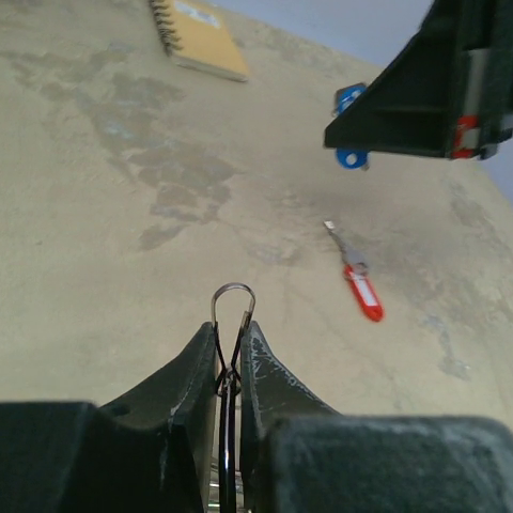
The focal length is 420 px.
How far forward along the tool axis does the tan notebook sit relative to the gripper's fingertips? I need it in millimetres.
Answer: 331
Should the jaws be shifted right to match up with the tan notebook?
Answer: No.
